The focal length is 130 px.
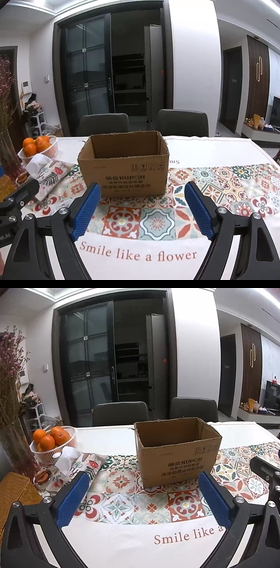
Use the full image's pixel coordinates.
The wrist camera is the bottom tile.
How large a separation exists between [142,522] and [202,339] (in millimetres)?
1755

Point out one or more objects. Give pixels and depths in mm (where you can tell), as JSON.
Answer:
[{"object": "tissue pouch", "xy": [73, 466], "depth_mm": 358}, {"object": "woven yellow box", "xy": [5, 503]}, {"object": "open brown cardboard box", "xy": [177, 453], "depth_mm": 315}]

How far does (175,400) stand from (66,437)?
0.75m

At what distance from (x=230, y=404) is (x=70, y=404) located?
131.44 inches

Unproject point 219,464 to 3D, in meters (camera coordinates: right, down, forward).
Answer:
(0.298, 0.134, 0.420)

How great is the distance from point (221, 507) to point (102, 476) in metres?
0.41

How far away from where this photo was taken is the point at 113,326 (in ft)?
4.06

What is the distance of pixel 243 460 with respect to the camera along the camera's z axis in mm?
413

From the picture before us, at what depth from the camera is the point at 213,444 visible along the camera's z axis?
32.2 cm

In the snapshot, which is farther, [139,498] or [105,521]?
[139,498]

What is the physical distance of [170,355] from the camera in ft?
4.50

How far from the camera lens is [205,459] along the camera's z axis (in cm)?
34.1

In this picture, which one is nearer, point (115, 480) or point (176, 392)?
point (115, 480)

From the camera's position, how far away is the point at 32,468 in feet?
1.21

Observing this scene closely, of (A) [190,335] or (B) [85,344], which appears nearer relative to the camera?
(A) [190,335]

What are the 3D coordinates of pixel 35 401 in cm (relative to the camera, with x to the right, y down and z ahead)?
(-145.9, -39.5, 140.2)

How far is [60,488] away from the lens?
0.32m

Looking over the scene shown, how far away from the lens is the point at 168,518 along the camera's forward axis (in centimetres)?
26.4
